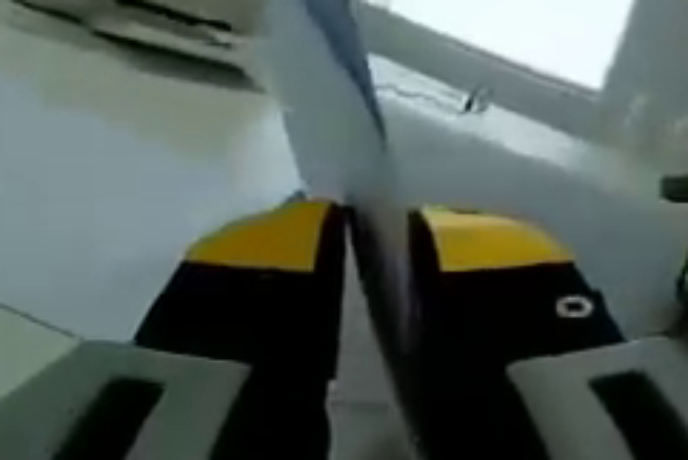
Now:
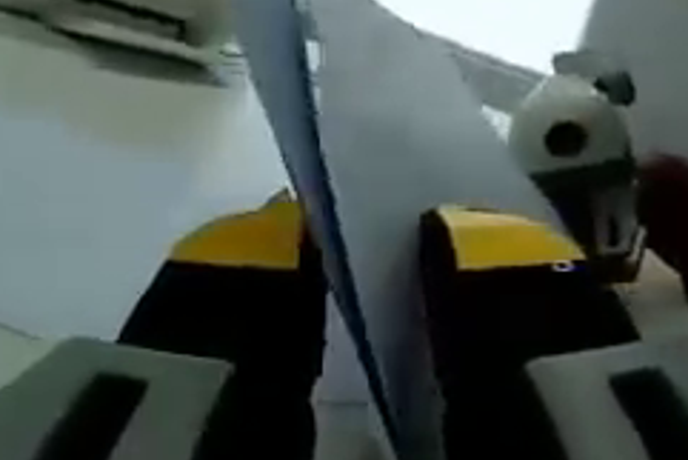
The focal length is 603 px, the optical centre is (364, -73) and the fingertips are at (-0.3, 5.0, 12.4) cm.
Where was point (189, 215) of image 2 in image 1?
[209, 217]
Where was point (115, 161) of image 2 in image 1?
[154, 163]
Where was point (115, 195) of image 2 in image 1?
[154, 197]
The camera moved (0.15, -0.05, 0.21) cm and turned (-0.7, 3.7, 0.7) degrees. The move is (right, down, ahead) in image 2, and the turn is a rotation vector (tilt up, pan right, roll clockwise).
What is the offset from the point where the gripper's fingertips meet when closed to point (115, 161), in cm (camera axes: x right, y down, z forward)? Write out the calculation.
Same point in image 1: (154, 163)
Lens distortion: too large to triangulate
Depth by eye ~ 31.1 cm
Right of the camera ~ -14.5 cm
Down from the camera ~ 13.6 cm
Offset = (right, down, depth) - fingertips = (-14.5, 13.6, 31.1) - (-0.3, 5.0, 12.4) = (-14.2, 8.6, 18.7) cm
If I closed now, would that point be between the fingertips? no
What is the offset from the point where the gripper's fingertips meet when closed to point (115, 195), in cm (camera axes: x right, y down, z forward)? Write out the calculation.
Same point in image 1: (154, 197)
Lens distortion: too large to triangulate
Depth by eye ~ 26.5 cm
Right of the camera ~ -12.6 cm
Down from the camera ~ 13.6 cm
Offset = (right, down, depth) - fingertips = (-12.6, 13.6, 26.5) - (-0.3, 5.0, 12.4) = (-12.3, 8.6, 14.1) cm
If I closed now, would that point be between the fingertips? no
